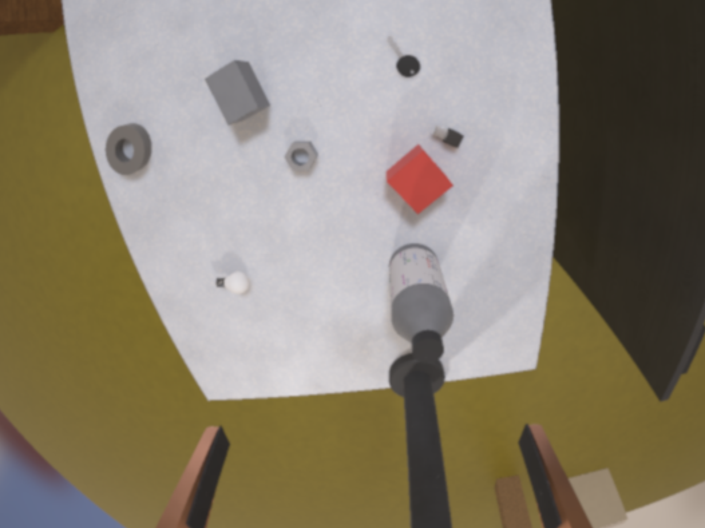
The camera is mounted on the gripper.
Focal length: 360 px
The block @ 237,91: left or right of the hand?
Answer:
Left
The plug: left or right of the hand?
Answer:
Right
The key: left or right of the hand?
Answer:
Right
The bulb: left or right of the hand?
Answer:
Left
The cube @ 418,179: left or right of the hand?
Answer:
Right
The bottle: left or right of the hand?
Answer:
Right
